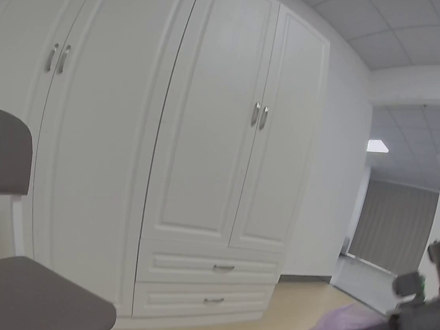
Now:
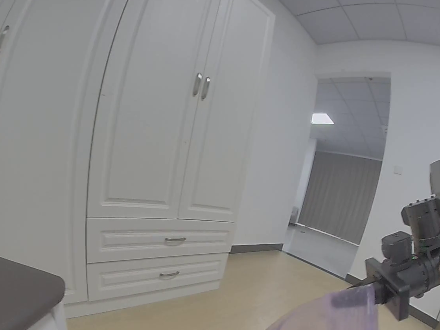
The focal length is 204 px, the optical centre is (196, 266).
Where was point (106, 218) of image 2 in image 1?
[159, 241]
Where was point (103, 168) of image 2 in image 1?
[161, 192]
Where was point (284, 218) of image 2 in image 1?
[335, 248]
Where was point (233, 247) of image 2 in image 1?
[281, 277]
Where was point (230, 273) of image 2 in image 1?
[274, 303]
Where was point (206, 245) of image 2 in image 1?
[254, 275]
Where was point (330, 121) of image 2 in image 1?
[385, 149]
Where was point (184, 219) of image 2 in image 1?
[234, 248]
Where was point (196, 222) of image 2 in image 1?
[246, 251]
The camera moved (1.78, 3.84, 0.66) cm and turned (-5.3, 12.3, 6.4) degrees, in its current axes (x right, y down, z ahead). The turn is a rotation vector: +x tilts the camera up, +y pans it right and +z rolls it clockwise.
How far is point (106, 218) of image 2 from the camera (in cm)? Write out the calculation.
Same point in image 1: (159, 241)
Lens distortion: too large to triangulate
Depth ≈ 72.6 cm
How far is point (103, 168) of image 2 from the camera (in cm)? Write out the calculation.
Same point in image 1: (161, 192)
Lens distortion: too large to triangulate
Depth ≈ 64.5 cm
